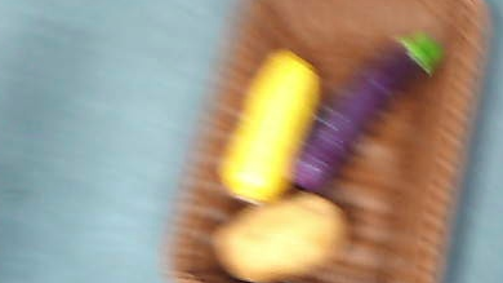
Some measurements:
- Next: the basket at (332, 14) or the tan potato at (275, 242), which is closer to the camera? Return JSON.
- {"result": "tan potato"}
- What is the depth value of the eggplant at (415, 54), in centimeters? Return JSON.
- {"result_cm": 48.1}
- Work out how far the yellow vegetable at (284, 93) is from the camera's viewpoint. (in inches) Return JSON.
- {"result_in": 18.7}
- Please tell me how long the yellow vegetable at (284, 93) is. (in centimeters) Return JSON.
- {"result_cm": 12.9}
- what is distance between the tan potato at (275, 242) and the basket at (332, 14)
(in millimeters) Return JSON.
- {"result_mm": 216}
